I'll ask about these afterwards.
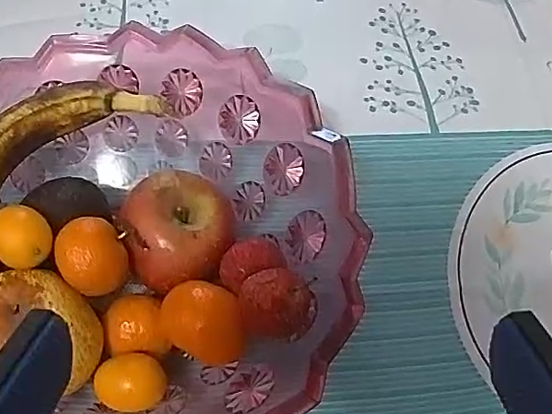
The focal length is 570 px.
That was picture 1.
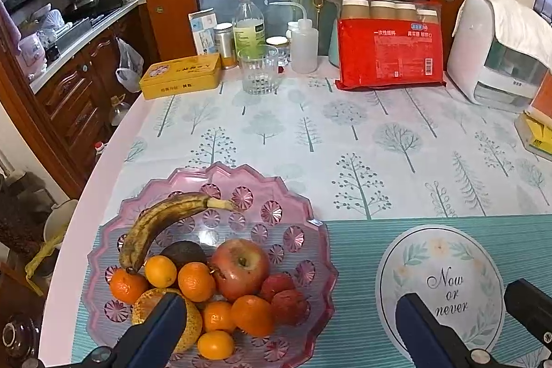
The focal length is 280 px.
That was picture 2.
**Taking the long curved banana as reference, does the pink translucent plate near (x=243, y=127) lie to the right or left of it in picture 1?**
Right

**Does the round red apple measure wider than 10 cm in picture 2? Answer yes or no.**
No

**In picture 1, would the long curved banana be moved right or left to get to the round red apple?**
Right

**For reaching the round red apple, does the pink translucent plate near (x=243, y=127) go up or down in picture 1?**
Down

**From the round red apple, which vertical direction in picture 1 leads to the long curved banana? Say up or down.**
Up

